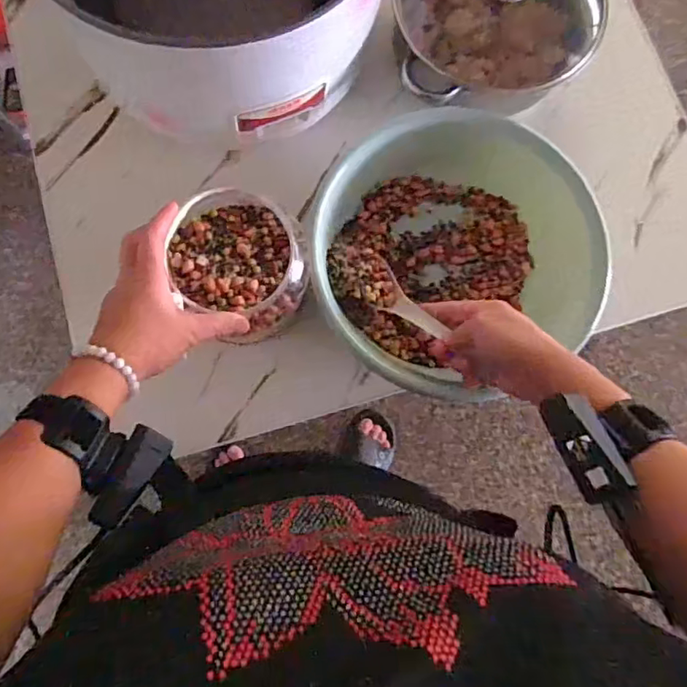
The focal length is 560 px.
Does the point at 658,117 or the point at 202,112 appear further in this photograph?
the point at 658,117

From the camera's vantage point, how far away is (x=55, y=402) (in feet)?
1.17

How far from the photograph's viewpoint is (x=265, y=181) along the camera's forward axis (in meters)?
0.69

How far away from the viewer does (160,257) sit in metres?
0.45

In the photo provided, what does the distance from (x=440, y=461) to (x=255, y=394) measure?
21.4 centimetres

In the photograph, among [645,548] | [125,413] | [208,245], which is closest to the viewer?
[645,548]

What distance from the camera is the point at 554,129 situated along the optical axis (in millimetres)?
719

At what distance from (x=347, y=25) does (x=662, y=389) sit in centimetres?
129.3

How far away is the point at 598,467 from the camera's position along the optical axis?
401 millimetres

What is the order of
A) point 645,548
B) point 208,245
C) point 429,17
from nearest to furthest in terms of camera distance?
1. point 645,548
2. point 208,245
3. point 429,17

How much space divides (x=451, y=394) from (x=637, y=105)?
455 millimetres

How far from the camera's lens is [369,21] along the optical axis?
0.55 meters

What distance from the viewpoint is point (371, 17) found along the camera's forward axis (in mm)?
549

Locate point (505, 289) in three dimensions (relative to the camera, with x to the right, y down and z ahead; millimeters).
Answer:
(182, -67, 667)

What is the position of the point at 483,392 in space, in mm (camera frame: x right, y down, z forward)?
(127, 41, 556)

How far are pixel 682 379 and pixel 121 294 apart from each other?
4.790 feet

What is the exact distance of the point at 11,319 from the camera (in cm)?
133.8

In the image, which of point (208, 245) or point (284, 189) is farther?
point (284, 189)

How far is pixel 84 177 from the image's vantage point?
66.8 centimetres

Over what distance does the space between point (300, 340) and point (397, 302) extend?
13.0 cm

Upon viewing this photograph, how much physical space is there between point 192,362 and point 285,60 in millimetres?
347

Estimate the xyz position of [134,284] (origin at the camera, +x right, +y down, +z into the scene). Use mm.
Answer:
(-170, -50, 438)

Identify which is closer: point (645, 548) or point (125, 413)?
point (645, 548)
